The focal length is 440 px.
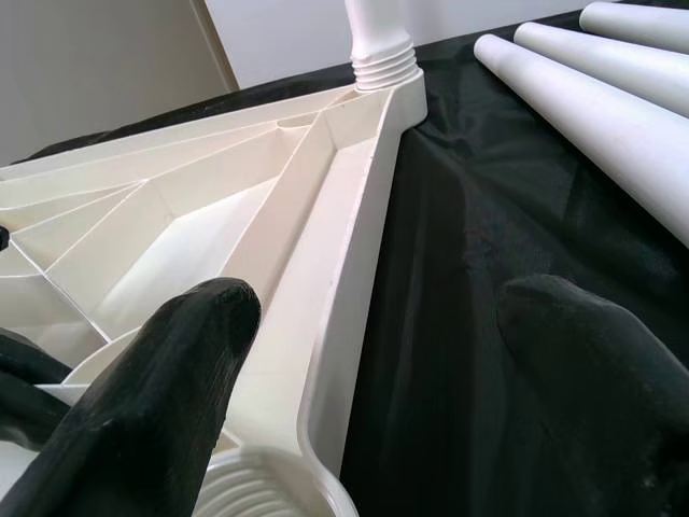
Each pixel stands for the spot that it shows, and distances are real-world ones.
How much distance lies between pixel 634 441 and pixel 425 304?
0.414 feet

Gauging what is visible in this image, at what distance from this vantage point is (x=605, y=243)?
0.606ft

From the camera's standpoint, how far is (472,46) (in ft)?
1.56

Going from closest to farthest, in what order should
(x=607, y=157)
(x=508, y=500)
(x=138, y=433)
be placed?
(x=138, y=433), (x=508, y=500), (x=607, y=157)

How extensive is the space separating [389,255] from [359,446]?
0.344 ft

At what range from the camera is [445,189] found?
26.7cm

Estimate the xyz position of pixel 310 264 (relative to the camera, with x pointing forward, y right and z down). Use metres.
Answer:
(0.217, -0.017, 0.005)

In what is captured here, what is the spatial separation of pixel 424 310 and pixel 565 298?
106mm

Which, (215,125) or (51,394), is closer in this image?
(51,394)

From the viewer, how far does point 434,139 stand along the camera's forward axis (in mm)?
330

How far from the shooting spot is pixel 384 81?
0.35 meters

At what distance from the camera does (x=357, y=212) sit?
0.589 ft

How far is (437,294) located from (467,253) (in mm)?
30

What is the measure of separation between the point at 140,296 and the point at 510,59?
0.31 m

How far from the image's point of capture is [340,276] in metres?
0.15

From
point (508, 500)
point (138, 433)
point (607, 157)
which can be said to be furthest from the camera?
point (607, 157)

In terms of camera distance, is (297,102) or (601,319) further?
(297,102)

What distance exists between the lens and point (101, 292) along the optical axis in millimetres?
270

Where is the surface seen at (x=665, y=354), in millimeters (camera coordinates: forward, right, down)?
(63, 47, 15)

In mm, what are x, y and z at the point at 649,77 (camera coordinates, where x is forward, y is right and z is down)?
(239, 169, -98)

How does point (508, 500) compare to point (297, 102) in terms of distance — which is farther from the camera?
point (297, 102)

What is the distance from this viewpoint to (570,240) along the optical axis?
0.19 metres

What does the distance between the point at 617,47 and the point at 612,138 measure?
0.12 metres
